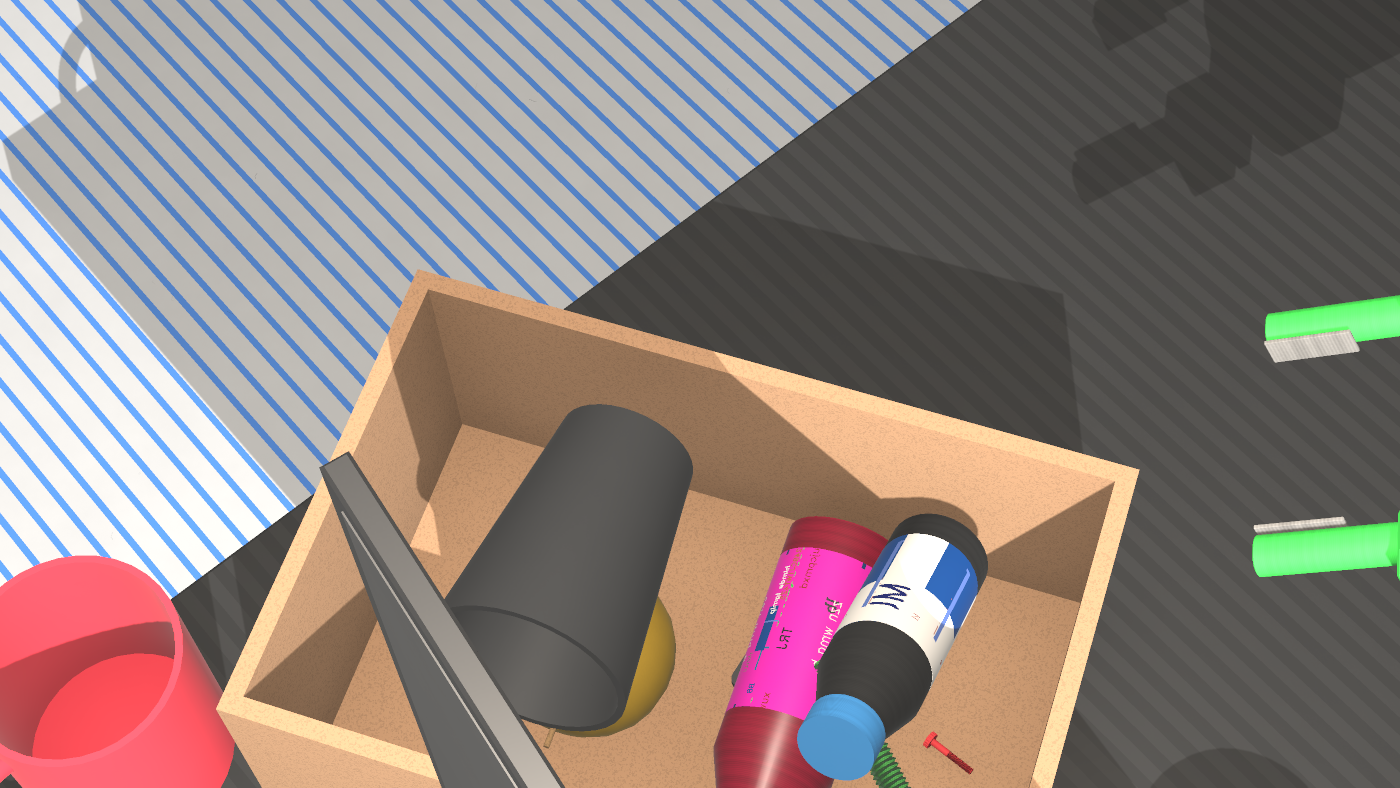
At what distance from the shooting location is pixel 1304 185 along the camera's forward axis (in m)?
1.098

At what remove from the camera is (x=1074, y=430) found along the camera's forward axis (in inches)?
40.91

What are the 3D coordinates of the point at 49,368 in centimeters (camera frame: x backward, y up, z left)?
(-208.3, 2.3, 58.2)

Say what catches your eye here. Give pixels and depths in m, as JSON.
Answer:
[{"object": "bolt", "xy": [946, 752], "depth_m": 0.961}, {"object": "cup", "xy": [577, 568], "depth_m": 0.850}]

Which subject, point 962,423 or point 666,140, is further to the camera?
point 666,140

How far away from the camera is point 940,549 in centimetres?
92.4

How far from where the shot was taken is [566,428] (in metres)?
0.905

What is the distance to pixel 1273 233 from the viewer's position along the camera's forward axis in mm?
1086

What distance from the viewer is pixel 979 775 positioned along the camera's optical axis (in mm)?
961

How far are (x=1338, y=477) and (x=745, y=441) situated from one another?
0.882 ft

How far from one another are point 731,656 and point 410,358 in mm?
187

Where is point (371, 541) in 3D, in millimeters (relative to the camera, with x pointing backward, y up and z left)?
(-539, -34, 76)

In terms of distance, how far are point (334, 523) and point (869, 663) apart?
8.51 inches

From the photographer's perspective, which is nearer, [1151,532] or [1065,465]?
[1065,465]

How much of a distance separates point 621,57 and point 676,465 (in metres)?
1.374

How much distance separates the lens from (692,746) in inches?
38.20

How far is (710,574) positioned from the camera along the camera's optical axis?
3.305ft

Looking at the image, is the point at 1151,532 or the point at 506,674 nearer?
the point at 506,674
